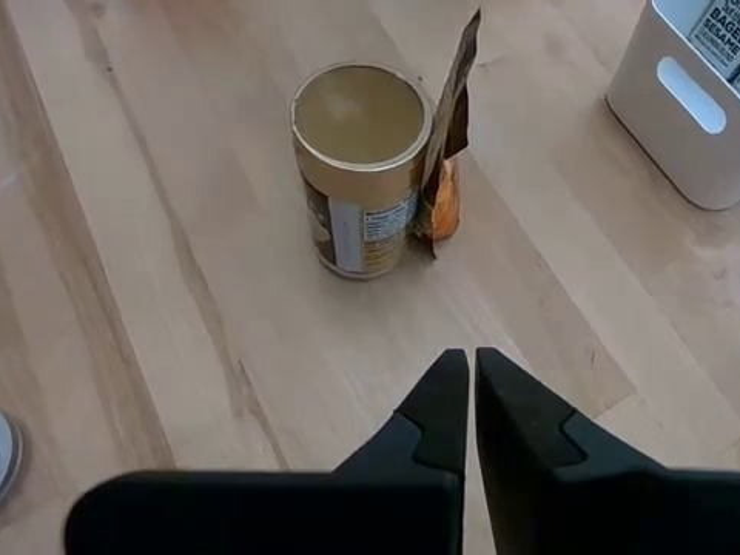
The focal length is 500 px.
So in this frame, is the tan-topped tub near x=361, y=170 off to the right or the left of the gripper?
left

I need the gripper to get closer to the pouch near x=450, y=139. In the image, should it go down or up?
up

Which vertical direction in the image should the gripper move in to line up with the tan-topped tub near x=361, y=170?
up

